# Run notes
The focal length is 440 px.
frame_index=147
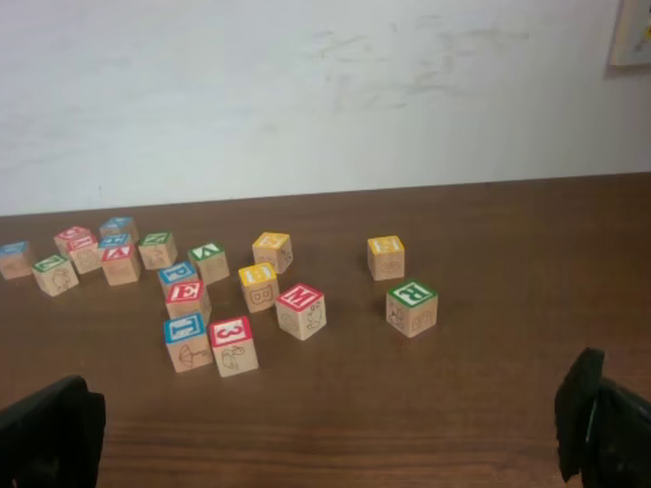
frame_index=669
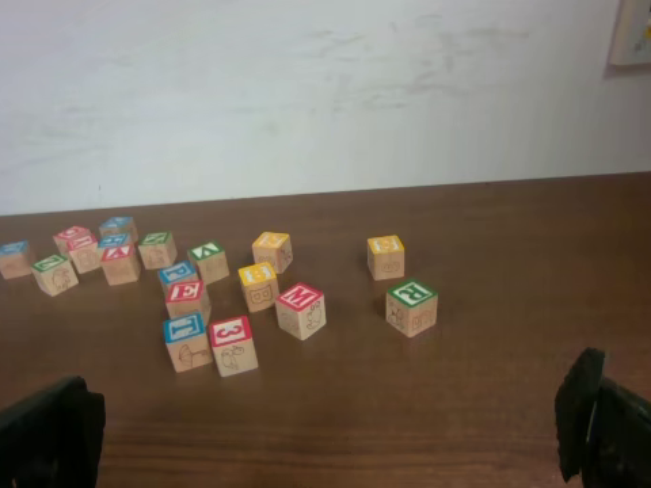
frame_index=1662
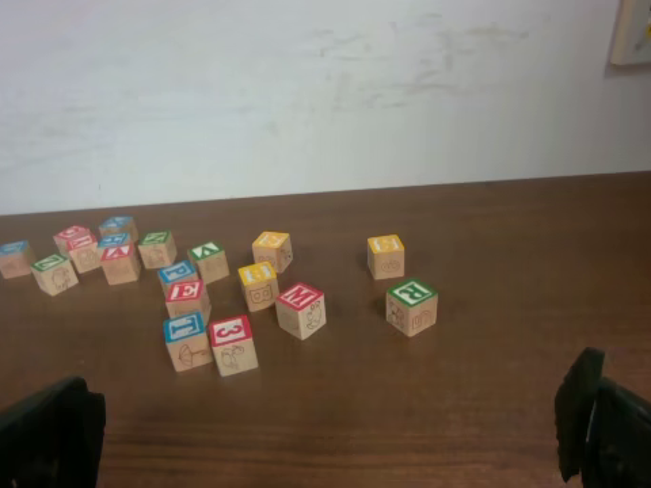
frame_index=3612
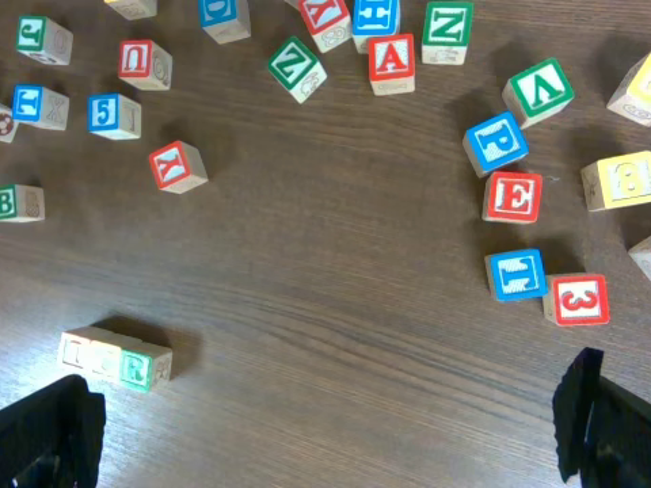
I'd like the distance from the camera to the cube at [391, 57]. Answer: 30.0 cm.
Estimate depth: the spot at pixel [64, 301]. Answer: 39.6 cm.
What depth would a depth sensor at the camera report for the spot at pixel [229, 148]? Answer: 36.0 cm.
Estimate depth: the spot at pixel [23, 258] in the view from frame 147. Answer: 48.1 cm.
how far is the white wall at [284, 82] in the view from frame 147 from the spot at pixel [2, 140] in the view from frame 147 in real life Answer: 40.9 cm.
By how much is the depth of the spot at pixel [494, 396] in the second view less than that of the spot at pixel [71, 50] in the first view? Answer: 23.6 cm.
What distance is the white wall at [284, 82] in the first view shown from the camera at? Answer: 55.3 cm.
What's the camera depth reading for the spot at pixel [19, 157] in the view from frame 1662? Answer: 60.7 cm.
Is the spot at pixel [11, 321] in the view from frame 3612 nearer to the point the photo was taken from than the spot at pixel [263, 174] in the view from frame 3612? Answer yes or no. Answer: No.
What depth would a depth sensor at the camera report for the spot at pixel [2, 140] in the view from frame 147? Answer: 59.5 cm.
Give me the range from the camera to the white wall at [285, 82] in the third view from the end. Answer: 55.3 cm.
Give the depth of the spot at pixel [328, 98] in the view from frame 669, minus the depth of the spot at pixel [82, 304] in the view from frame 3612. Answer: 17.1 cm.
